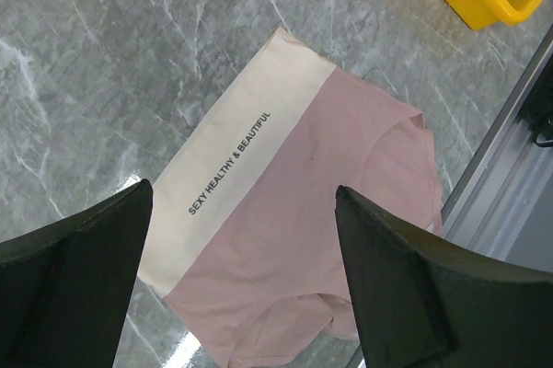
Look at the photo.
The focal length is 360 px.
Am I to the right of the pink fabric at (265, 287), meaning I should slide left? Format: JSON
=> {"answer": false}
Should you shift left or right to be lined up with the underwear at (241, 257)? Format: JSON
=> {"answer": "left"}
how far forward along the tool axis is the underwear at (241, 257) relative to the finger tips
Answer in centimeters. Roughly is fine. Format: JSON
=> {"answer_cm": 6}
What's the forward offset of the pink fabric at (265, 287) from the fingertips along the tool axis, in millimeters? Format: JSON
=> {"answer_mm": 42}
